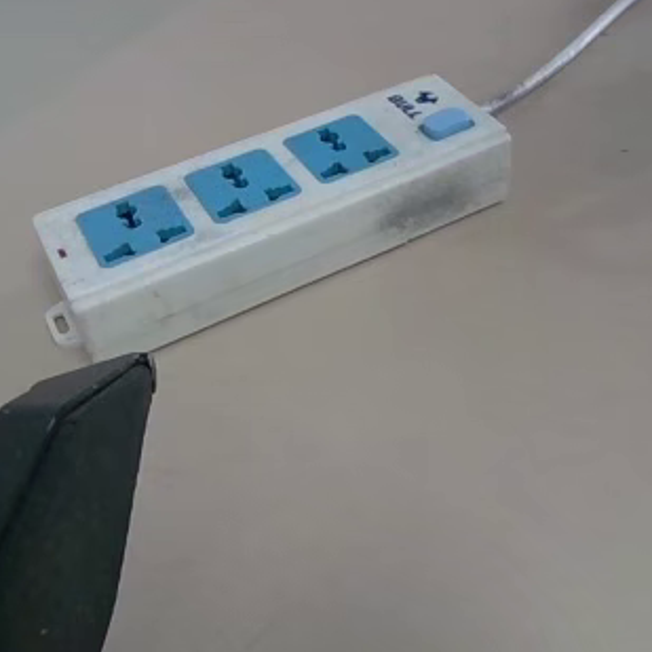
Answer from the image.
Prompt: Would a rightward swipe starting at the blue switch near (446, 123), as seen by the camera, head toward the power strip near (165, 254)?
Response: No.

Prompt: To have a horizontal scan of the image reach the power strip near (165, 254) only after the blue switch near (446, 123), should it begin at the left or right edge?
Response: Right.

